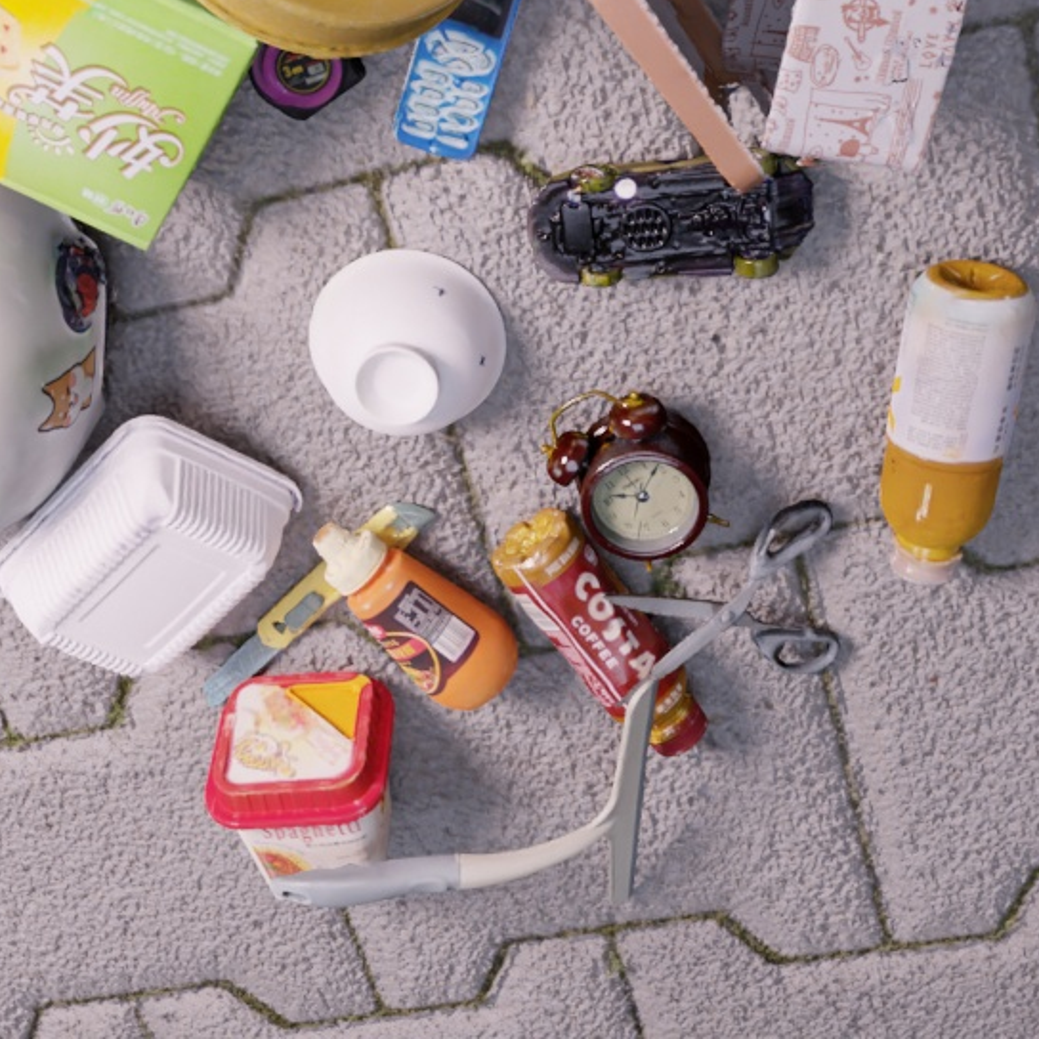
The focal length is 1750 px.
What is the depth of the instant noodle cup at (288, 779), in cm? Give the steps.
Opposite edges: (273, 675), (273, 887)
Actual size ≈ 13.8 cm
Apparent size = 887 − 675 = 212 px
Depth = focal length × actual size ÷ apparent size = 1750 × 13.8 ÷ 212 = 113.9 cm
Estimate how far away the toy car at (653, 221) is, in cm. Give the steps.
Opposite edges: (528, 224), (813, 212)
Actual size ≈ 15.8 cm
Apparent size = √((813 − 528)² + (224 − 212)²) = 285 px
Depth = focal length × actual size ÷ apparent size = 1750 × 15.8 ÷ 285 = 97.0 cm
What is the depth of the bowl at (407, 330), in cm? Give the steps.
Opposite edges: (307, 342), (507, 342)
Actual size ≈ 11.6 cm
Apparent size = 507 − 307 = 200 px
Depth = focal length × actual size ÷ apparent size = 1750 × 11.6 ÷ 200 = 101.5 cm
